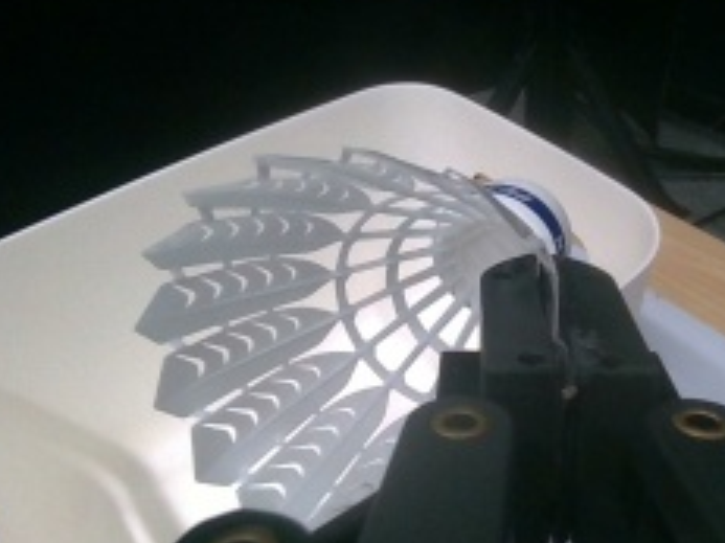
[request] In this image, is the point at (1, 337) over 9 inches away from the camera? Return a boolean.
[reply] true
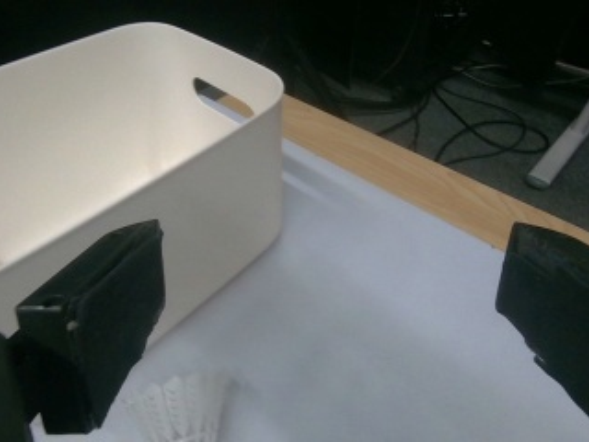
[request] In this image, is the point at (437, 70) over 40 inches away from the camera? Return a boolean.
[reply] true
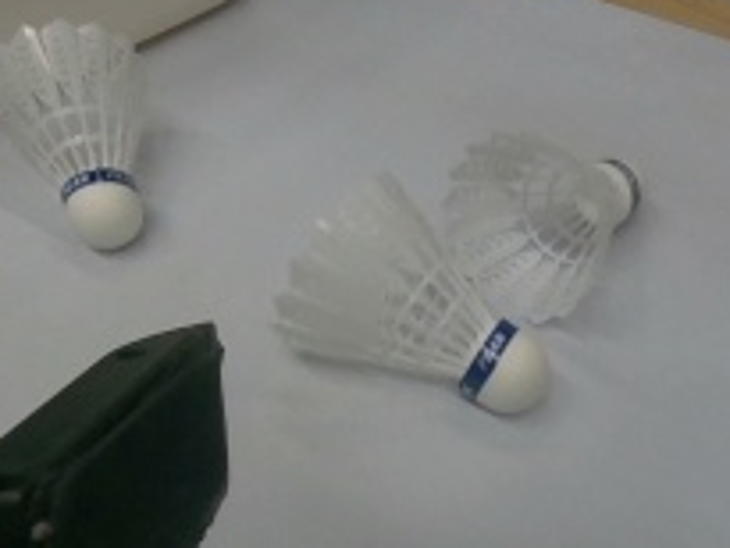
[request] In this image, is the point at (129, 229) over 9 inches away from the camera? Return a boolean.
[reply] true
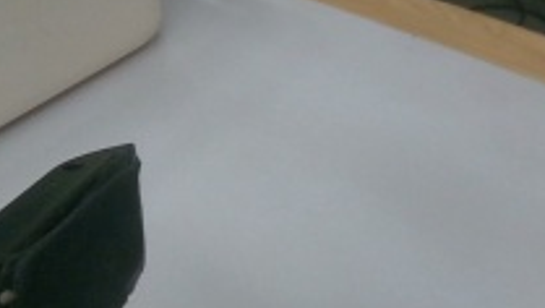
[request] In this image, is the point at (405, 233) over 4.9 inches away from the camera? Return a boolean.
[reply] true
